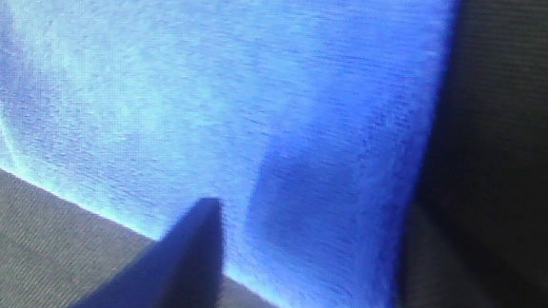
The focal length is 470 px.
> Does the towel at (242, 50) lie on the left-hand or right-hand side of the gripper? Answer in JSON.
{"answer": "left"}
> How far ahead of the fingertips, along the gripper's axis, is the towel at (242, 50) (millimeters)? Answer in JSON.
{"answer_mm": 26}
